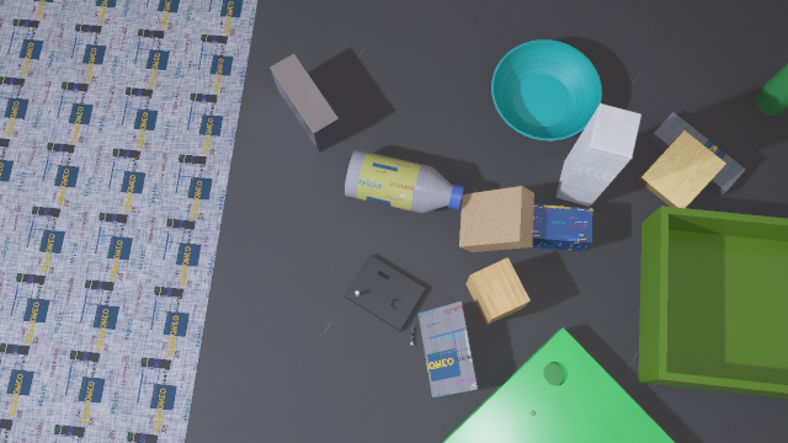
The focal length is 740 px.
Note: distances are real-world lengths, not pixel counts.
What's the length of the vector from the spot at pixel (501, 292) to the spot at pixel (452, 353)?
91 mm
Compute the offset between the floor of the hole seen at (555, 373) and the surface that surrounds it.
24 mm
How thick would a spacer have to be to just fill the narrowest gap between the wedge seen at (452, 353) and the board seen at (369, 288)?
7 mm
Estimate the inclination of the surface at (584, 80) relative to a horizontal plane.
51°
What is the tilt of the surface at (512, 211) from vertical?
52°
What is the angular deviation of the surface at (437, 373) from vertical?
48°
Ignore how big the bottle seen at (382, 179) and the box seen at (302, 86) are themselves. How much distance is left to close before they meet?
34 mm
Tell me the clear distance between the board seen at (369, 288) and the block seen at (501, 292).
49 mm
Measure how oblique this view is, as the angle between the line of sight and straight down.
15°
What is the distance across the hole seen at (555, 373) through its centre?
27 mm
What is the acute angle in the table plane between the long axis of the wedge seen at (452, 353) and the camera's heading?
7°
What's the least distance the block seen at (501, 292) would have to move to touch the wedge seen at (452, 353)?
21 mm
